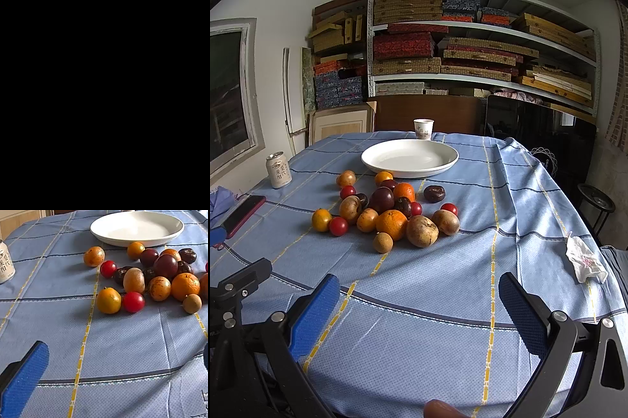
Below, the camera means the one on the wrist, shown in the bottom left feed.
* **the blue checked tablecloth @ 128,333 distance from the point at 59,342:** 95 mm.
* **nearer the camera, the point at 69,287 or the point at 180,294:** The point at 180,294.
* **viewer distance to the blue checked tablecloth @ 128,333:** 248 mm.
